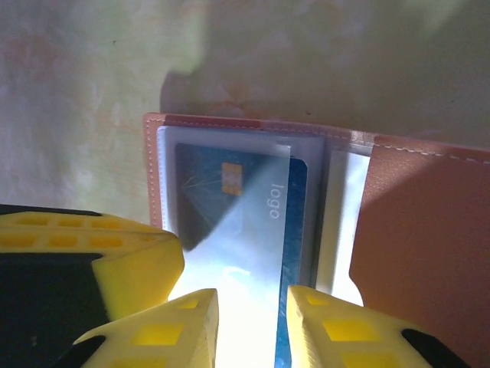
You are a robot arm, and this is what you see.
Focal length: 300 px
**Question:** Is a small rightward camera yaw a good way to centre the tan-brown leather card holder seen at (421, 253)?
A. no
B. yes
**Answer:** B

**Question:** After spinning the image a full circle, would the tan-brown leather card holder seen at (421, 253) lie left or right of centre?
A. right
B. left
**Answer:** A

